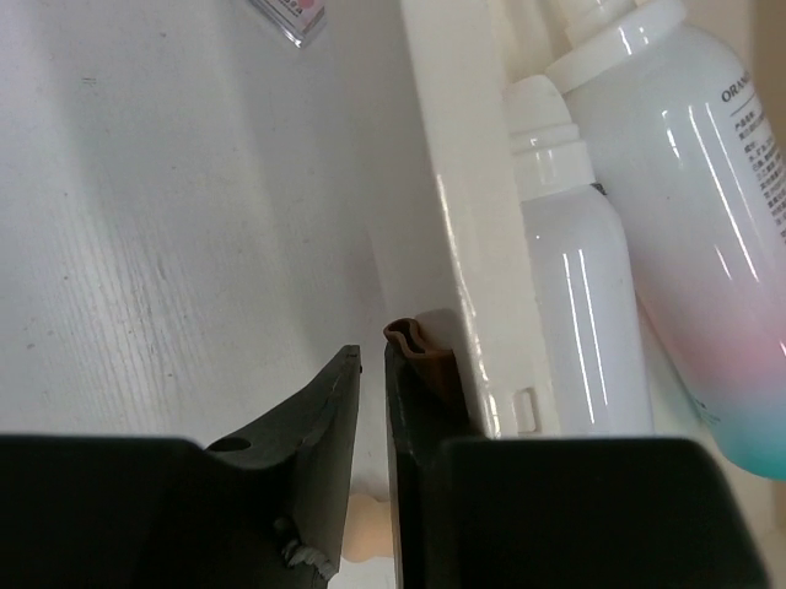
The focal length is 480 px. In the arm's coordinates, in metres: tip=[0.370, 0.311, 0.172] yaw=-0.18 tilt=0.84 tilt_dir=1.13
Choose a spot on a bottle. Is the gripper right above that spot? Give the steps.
Bottle: pixel (665, 104)
Spot straight below the gripper: (313, 308)
Error right in the image: about 0.062 m
Error up in the image: about 0.068 m
Image right, in the arm's axes = (cos(yaw), sin(yaw)) = (cos(-0.18), sin(-0.18)) = (0.984, -0.179)
Image up, in the arm's axes = (-sin(yaw), cos(yaw)) = (0.179, 0.984)
Move = error right * image right + error up * image up = 0.062 * (0.984, -0.179) + 0.068 * (0.179, 0.984) = (0.073, 0.056) m
Goal = tip + move = (0.370, 0.311) + (0.073, 0.056) = (0.443, 0.367) m
Distance to move = sqrt(0.073^2 + 0.056^2) = 0.092 m
Lined up (within 0.02 m)? 0.092 >= 0.02, so no
